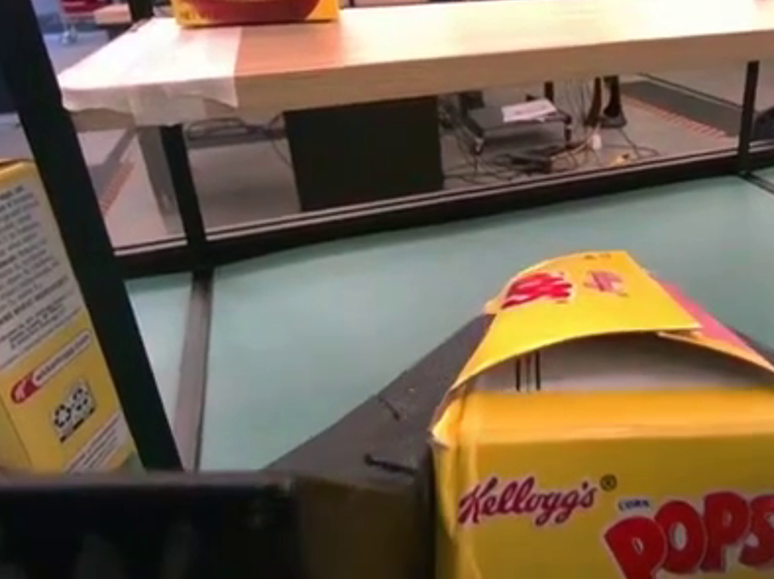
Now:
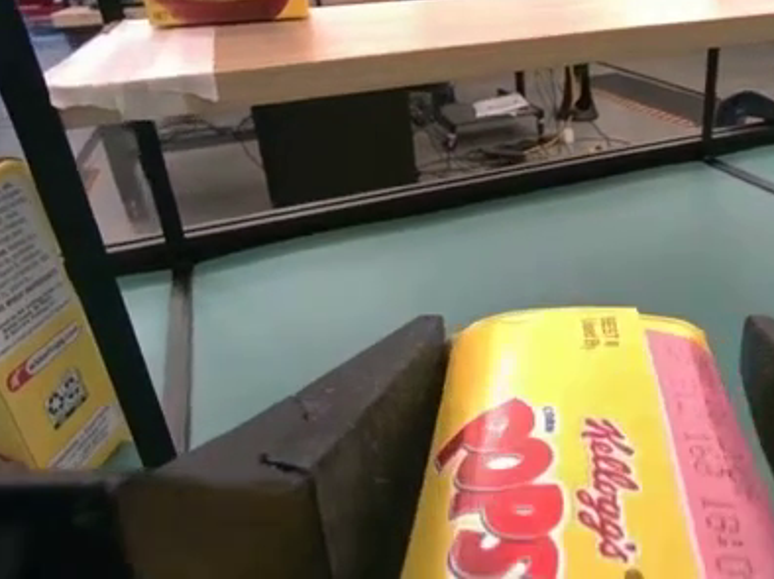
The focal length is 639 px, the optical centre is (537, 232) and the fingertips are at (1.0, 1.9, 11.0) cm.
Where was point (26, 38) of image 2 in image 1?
[39, 37]
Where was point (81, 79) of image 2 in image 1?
[97, 81]
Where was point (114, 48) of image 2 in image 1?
[139, 47]
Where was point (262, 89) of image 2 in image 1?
[284, 94]
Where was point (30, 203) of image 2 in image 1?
[42, 207]
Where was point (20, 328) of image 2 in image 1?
[28, 337]
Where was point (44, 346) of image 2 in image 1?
[52, 356]
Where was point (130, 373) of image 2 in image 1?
[137, 384]
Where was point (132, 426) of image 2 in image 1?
[136, 438]
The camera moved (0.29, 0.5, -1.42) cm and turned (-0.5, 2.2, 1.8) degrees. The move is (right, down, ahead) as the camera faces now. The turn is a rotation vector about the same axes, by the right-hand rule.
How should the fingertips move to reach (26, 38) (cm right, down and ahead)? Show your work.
Same point in image 1: (39, 37)
Lens distortion: small
With the camera's turn undone = (39, 37) rotated by (0.5, -2.2, -1.8) degrees = (-9, 41)
Shift in x = -9 - 26 = -35 px
Pixels from centre = -9 - 537 = -546 px
Depth = (focal length * move right - pixels from centre * move ahead) / shift = (639 * 0.29 - (-546) * (-1.42)) / (-35) = (185.31 - 775.32) / (-35) = -590.01 / (-35) = 16.9 cm
Right of the camera: about -13.7 cm
Down from the camera: about -5.2 cm
Offset = (right, down, depth) - fingertips = (-13.7, -5.2, 16.9) - (1.0, 1.9, 11.0) = (-14.7, -7.1, 5.9) cm
Between the fingers? no
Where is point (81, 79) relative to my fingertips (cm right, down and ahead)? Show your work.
Same point in image 1: (97, 81)
Lens distortion: small
With the camera's turn undone = (97, 81) rotated by (0.5, -2.2, -1.8) degrees = (54, 85)
Shift in x = 54 - 81 = -27 px
Pixels from centre = 54 - 537 = -483 px
Depth = (focal length * move right - pixels from centre * move ahead) / shift = (639 * 0.29 - (-483) * (-1.42)) / (-27) = (185.31 - 685.86) / (-27) = -500.55 / (-27) = 18.5 cm
Right of the camera: about -13.4 cm
Down from the camera: about -4.5 cm
Offset = (right, down, depth) - fingertips = (-13.4, -4.5, 18.5) - (1.0, 1.9, 11.0) = (-14.4, -6.4, 7.5) cm
Between the fingers? no
